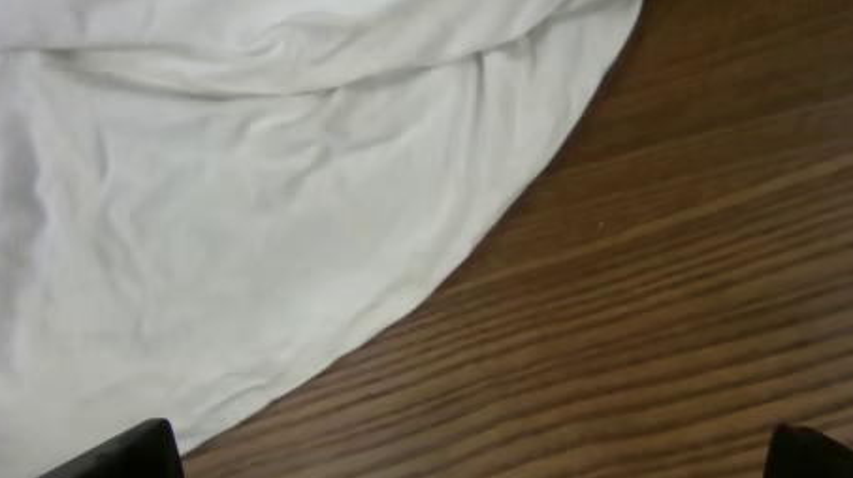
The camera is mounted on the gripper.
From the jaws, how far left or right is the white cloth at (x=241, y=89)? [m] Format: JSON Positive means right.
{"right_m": -0.100}
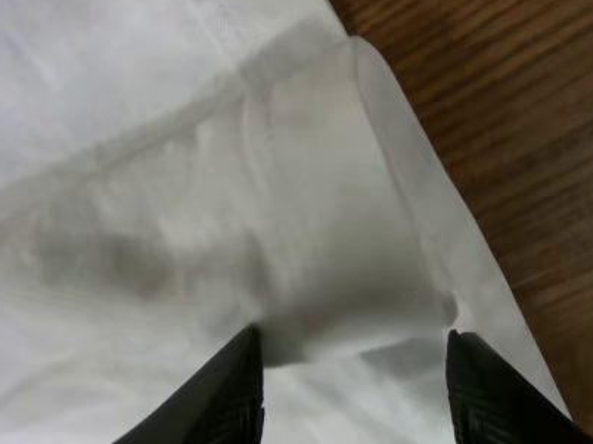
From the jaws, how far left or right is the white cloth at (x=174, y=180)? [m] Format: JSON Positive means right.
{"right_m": -0.043}
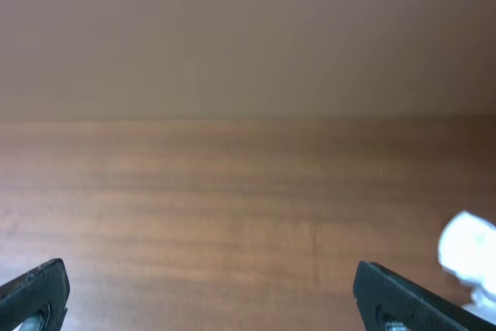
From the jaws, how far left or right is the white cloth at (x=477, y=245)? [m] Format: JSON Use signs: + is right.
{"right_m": 0.311}
